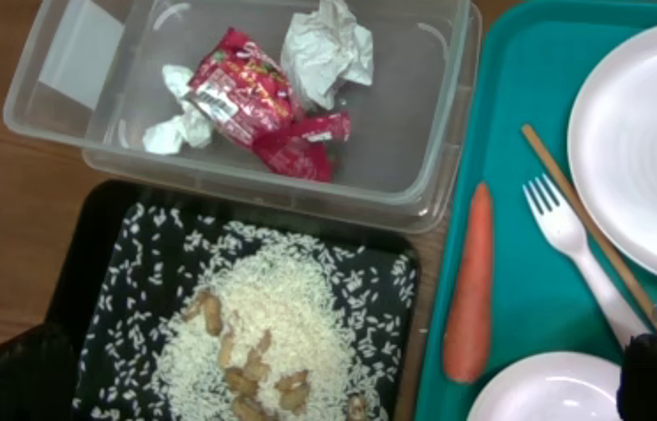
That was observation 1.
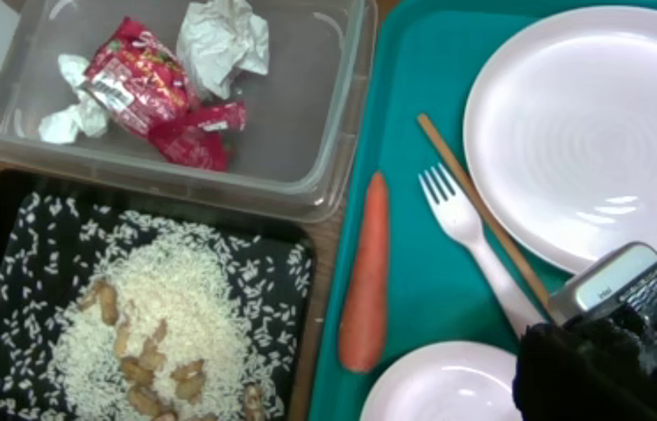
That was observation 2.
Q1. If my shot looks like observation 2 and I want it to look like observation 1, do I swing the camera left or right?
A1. Left

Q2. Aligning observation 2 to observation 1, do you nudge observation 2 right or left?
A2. Right

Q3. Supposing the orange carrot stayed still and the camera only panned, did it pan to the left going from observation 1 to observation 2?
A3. No

